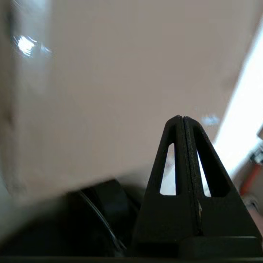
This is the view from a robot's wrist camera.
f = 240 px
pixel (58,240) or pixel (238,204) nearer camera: Pixel (238,204)
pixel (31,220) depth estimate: 486 millimetres
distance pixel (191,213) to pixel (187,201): 5 millimetres
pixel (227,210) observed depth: 76 millimetres
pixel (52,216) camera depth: 506 millimetres
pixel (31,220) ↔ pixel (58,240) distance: 67 millimetres
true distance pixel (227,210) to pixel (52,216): 495 millimetres
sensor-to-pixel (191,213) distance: 76 millimetres
